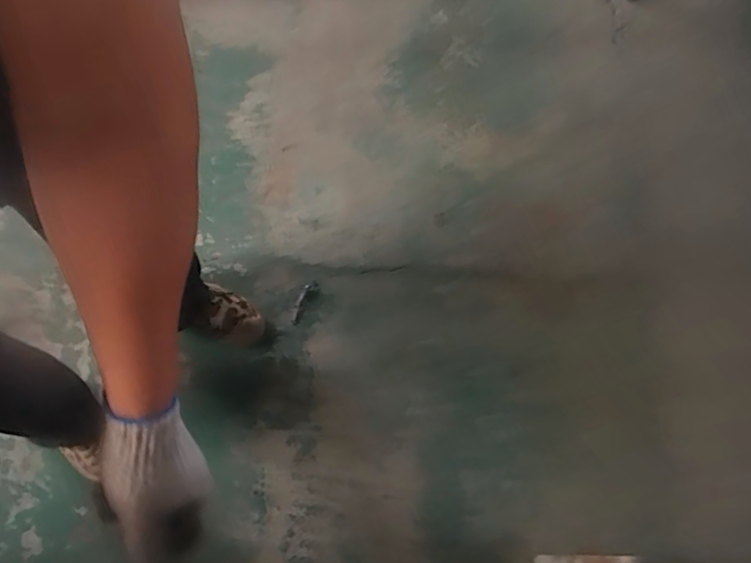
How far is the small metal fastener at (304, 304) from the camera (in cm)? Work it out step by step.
Edge pixels: (318, 281), (291, 322)
True size ≈ 10.0 cm
Apparent size = √((318 - 291)² + (322 - 281)²) = 49 px
Focal length ≈ 550 px
Depth = focal length × true size / apparent size = 550 × 10.0 / 49 = 112.2 cm
